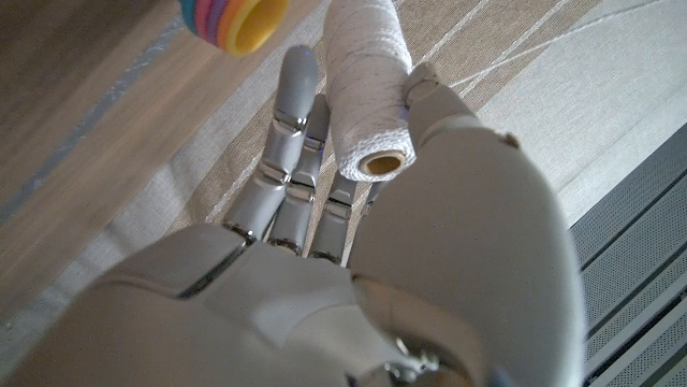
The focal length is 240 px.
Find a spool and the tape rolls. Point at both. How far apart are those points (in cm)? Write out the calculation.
Spool: at (366, 91), depth ≈ 11.2 cm
Tape rolls: at (238, 17), depth ≈ 12.5 cm
Offset in the image plane ≈ 7.8 cm
Depth offset = 12.5 − 11.2 = 1.3 cm
Distance = √(offset in the image plane² + depth offset²) = √(7.8² + 1.3²) = 7.9 cm
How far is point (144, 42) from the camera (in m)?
0.179
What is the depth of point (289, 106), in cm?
10.5
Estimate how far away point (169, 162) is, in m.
0.429
